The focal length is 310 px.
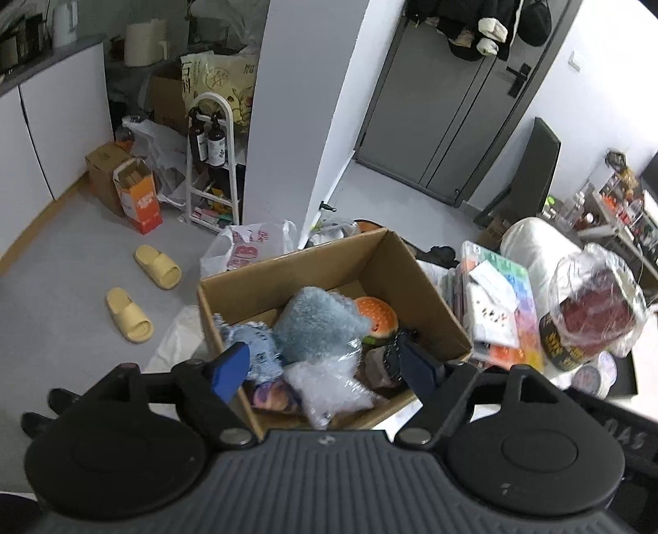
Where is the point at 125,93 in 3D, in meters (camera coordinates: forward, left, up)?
(1.154, 1.067, 0.968)

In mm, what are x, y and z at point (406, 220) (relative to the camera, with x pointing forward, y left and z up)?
(1615, -442, 295)

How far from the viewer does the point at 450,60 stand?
3.857 feet

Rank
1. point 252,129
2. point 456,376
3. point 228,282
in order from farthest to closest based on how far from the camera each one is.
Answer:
point 252,129
point 228,282
point 456,376

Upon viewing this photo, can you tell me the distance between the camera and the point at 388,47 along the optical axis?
1.216m

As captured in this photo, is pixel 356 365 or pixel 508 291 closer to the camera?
pixel 356 365

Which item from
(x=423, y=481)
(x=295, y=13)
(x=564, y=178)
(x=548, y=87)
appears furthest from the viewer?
(x=564, y=178)

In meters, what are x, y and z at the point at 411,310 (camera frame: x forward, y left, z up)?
(0.312, -0.091, -0.038)

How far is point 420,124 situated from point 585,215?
110.1cm

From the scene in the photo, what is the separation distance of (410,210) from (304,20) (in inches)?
50.23

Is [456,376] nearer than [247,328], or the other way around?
[456,376]

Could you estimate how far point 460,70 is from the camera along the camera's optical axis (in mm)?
1193

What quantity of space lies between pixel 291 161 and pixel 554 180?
1.577 metres

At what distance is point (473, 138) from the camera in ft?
4.752

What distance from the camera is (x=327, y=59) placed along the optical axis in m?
0.626

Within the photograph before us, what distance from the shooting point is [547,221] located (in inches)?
48.39

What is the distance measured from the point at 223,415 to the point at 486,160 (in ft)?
6.101

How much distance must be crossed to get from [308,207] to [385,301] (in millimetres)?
747

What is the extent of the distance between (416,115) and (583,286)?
1528mm

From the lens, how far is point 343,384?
0.238m

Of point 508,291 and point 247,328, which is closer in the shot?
point 247,328

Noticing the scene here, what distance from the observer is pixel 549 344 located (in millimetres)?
327

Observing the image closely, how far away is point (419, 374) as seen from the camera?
11.3 centimetres
